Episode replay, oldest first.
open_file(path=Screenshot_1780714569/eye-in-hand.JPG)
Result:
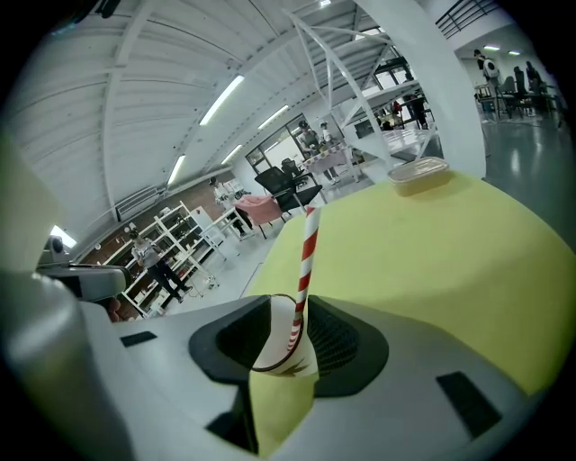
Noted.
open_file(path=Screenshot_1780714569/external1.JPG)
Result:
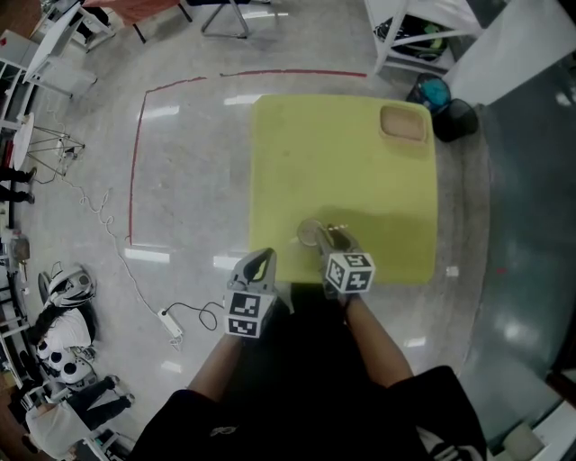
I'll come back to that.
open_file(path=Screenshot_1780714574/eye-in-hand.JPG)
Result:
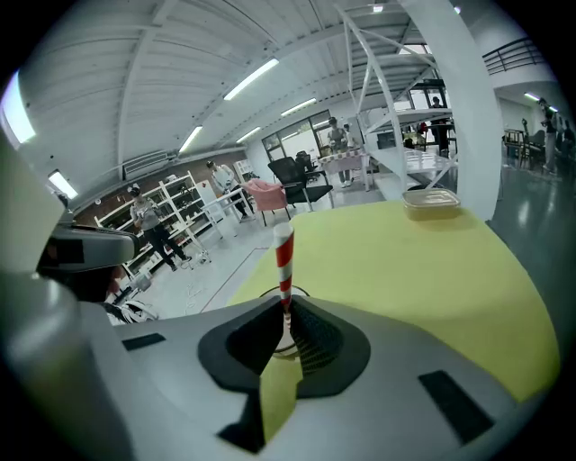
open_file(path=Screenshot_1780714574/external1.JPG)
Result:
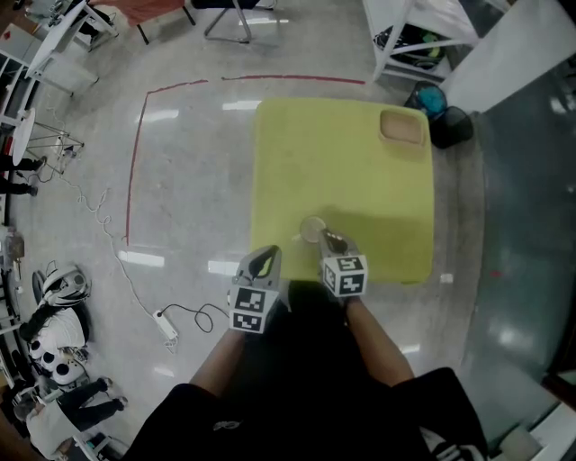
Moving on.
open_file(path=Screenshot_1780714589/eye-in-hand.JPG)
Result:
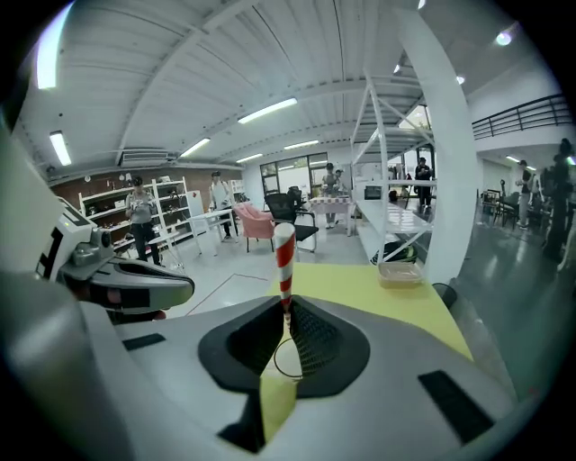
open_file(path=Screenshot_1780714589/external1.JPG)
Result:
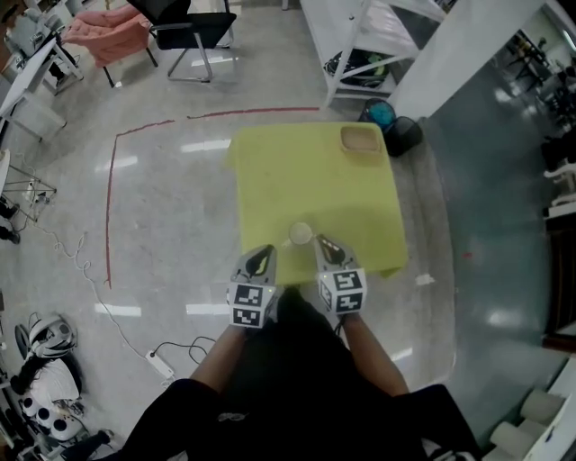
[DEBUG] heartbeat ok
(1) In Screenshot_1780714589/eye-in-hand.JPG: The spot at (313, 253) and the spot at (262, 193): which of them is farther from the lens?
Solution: The spot at (262, 193).
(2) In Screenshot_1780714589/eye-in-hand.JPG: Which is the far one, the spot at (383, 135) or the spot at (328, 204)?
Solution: The spot at (328, 204).
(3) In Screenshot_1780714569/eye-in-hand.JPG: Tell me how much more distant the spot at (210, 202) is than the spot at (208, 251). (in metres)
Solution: 0.89m.
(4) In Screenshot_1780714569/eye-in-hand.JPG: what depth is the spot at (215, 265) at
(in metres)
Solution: 3.03m.
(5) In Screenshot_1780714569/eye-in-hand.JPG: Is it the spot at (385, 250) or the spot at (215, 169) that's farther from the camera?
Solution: The spot at (215, 169).
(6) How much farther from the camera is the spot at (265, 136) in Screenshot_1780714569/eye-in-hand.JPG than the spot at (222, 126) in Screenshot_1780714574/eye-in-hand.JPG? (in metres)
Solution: 0.78m.
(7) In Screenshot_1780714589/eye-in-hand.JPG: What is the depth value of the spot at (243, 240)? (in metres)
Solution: 3.22m.
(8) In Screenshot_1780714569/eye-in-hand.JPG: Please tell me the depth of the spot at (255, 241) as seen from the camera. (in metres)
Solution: 2.76m.
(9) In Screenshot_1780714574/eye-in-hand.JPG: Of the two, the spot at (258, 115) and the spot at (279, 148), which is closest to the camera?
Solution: The spot at (258, 115).
